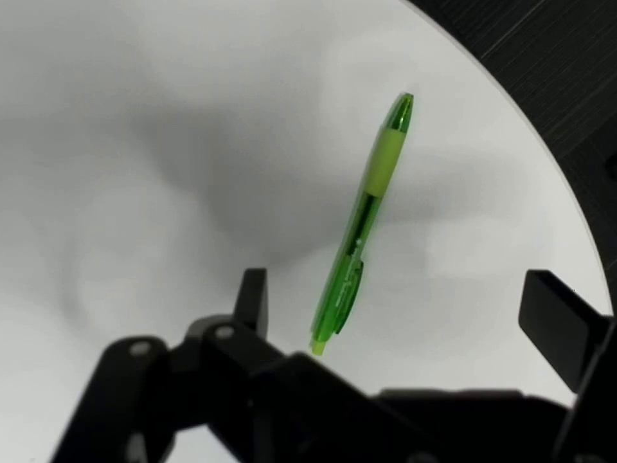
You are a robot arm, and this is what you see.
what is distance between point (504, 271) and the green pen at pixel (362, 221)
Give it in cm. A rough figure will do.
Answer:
The distance is about 8 centimeters.
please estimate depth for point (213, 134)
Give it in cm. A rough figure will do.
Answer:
The depth is 21 centimeters.
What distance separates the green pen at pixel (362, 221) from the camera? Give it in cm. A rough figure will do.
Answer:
23 centimeters, roughly.
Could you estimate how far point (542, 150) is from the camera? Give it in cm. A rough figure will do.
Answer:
Its depth is about 23 centimeters.
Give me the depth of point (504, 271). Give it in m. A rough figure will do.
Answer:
It's about 0.24 meters away.
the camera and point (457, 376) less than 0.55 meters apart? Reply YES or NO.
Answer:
YES
